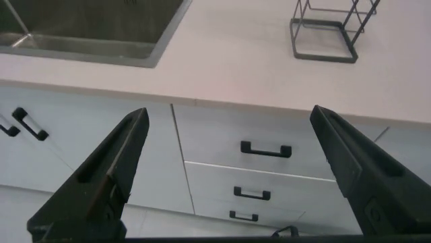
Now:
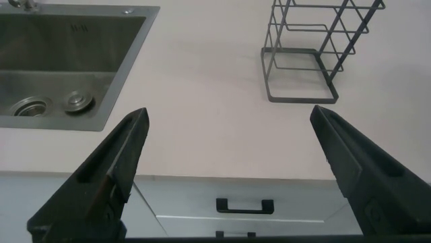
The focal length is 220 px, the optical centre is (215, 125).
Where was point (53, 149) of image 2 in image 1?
[117, 75]
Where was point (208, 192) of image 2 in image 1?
[237, 127]
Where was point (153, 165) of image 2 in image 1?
[196, 91]
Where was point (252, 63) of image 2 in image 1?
[281, 29]
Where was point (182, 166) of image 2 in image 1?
[219, 93]
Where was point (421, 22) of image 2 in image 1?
out of view
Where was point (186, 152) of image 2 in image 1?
[223, 84]
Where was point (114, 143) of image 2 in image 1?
on the gripper
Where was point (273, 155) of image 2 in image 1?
[296, 93]
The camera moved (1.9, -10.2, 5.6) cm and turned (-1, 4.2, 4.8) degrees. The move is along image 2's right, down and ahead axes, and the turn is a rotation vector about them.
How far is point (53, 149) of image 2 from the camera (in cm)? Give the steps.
In image 1: (117, 75)
Lens distortion: small
Corrected for the turn = (117, 75) rotated by (1, -4.2, -4.8) degrees = (92, 78)
Disparity in y = 78 − 149 = -71 px
Pixels from centre = 78 − 125 = -47 px
Depth = (focal length × move down − pixels from centre × move ahead) ÷ disparity = (220 × (-10.2) − (-47) × 5.6) ÷ (-71) = (-2244 − (-263.2)) ÷ (-71) = -1980.8 ÷ (-71) = 27.9 cm
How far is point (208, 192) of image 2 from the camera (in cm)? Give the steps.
In image 1: (237, 127)
Lens distortion: small
Corrected for the turn = (237, 127) rotated by (1, -4.2, -4.8) degrees = (221, 122)
Disparity in y = 122 − 192 = -70 px
Pixels from centre = 122 − 125 = -3 px
Depth = (focal length × move down − pixels from centre × move ahead) ÷ disparity = (220 × (-10.2) − (-3) × 5.6) ÷ (-70) = (-2244 − (-16.8)) ÷ (-70) = -2227.2 ÷ (-70) = 31.8 cm
